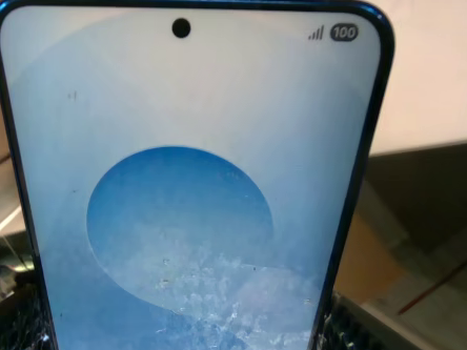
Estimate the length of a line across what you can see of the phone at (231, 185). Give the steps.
Physical size: about 7.2 cm
Edges: (18, 184), (359, 186)
Size in pixels = sqrt((359 - 18)^2 + (186 - 184)^2) = 341 px
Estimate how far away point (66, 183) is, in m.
0.07
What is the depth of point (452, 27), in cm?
39.0
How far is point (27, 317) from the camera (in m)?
0.08
